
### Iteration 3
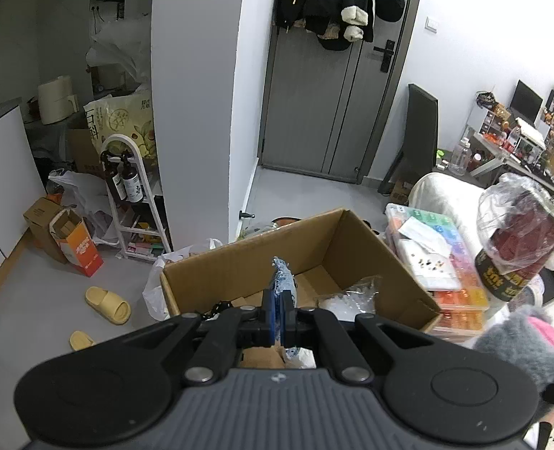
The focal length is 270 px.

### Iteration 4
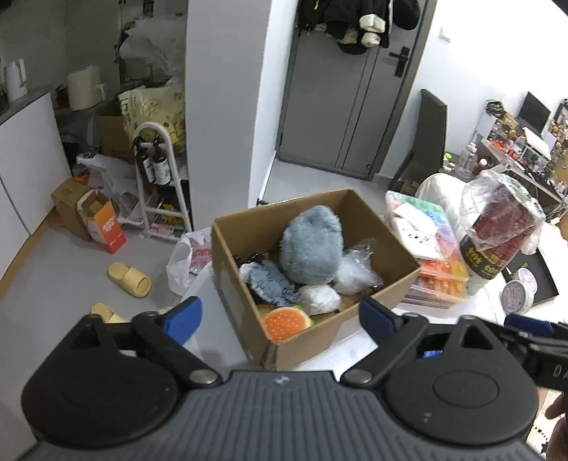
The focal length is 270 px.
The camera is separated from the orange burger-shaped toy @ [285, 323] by 0.9 feet.
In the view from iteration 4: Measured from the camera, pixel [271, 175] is 5.8 feet away.
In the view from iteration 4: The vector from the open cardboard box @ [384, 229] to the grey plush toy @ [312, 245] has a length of 0.3 feet.
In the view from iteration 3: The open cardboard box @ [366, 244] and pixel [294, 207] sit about 4.4 feet from each other.
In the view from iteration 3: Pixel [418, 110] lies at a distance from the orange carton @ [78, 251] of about 6.1 feet.
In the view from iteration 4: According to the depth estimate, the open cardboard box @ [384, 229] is 1.1 feet from the camera.
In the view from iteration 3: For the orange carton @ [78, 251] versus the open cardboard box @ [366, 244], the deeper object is the orange carton.
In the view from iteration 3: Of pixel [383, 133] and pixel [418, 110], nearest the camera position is pixel [418, 110].
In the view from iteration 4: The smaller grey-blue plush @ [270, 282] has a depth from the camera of 1.0 feet.
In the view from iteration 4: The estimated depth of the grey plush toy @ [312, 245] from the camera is 1.0 feet.
